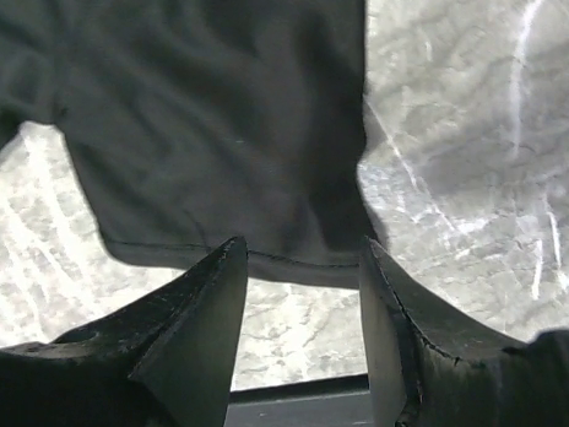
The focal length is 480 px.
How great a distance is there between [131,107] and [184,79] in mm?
29

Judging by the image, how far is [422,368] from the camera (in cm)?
6.1

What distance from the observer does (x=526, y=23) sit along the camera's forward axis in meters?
0.129

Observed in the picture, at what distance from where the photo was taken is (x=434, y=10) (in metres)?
0.137

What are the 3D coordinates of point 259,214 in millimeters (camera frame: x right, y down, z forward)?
(-10, 0, 201)

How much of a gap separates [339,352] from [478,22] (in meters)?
0.152

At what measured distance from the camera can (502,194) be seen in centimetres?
15.6

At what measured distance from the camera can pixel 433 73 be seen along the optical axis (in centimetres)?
14.6

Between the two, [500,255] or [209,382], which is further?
[500,255]

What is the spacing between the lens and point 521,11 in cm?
12.8

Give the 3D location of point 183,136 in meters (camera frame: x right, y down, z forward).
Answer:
(-0.040, -0.031, 0.196)

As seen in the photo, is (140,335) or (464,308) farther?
(464,308)

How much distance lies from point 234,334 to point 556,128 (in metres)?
0.112

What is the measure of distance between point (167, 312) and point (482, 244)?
0.120 metres

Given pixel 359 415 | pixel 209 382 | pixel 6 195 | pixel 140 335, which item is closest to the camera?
pixel 140 335

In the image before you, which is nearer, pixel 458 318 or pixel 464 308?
pixel 458 318

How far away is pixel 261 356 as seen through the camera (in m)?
0.246

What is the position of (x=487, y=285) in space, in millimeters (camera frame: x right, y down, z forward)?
(75, 27, 175)

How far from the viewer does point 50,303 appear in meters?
0.300

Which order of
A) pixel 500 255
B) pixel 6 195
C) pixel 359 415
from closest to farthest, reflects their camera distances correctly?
pixel 500 255 < pixel 359 415 < pixel 6 195

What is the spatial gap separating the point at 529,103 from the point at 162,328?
0.121m

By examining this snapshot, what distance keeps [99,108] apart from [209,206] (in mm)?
60

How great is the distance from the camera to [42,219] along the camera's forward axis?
0.863 ft
